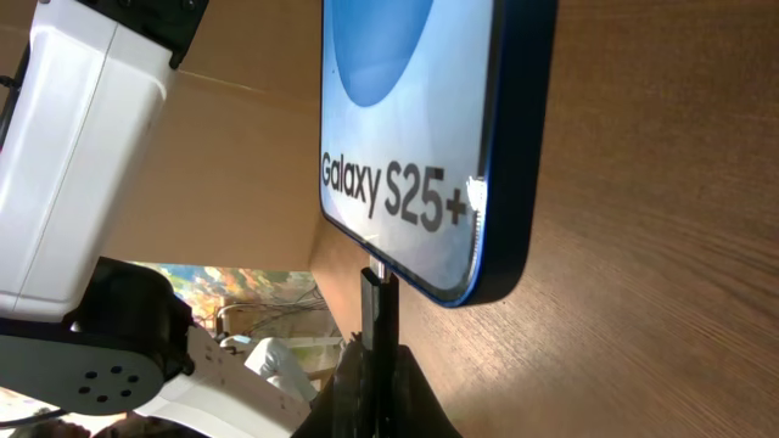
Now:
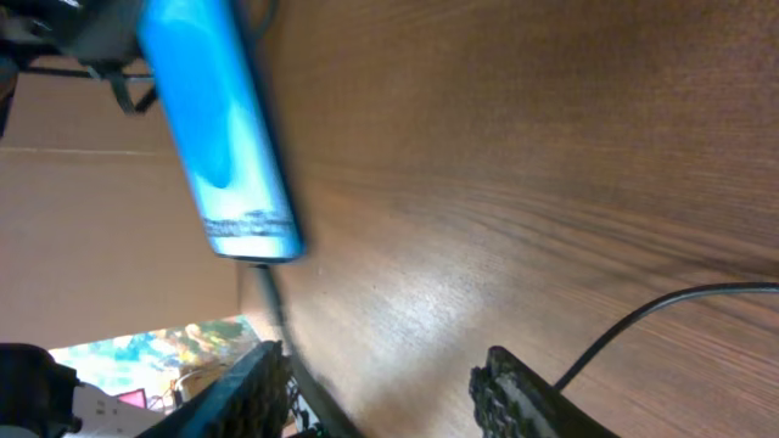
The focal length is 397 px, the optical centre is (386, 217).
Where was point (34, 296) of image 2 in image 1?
[132, 208]
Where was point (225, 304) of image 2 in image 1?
[296, 259]
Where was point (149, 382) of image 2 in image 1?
[196, 302]
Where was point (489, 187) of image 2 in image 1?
[748, 242]
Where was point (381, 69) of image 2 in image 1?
[590, 56]
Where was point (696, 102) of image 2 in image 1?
out of view
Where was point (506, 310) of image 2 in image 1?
[729, 402]
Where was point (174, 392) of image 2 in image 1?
[217, 318]
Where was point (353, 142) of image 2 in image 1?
hidden
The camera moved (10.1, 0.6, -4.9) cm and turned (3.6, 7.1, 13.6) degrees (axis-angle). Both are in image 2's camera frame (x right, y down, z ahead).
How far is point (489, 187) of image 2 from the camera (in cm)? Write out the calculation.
Same point in image 1: (748, 242)
Lens distortion: small
Without the rotation = (748, 242) rotated by (-3.6, -7.1, -13.6) degrees = (666, 191)
Disparity in x = 666 - 489 = 177 px
Pixels from centre = 666 - 386 = 280 px
Depth = (focal length * move right - pixels from centre * move ahead) / disparity = (397 * 10.1 - 280 * (-4.9)) / 177 = (4009.7 - (-1372)) / 177 = 5381.7 / 177 = 30.4 cm
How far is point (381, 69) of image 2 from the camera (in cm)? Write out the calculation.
Same point in image 1: (590, 56)
Lens distortion: small
Without the rotation = (590, 56) rotated by (-3.6, -7.1, -13.6) degrees = (491, 56)
Disparity in x = 491 - 381 = 110 px
Pixels from centre = 491 - 386 = 105 px
Depth = (focal length * move right - pixels from centre * move ahead) / disparity = (397 * 10.1 - 105 * (-4.9)) / 110 = (4009.7 - (-514.5)) / 110 = 4524.2 / 110 = 41.1 cm
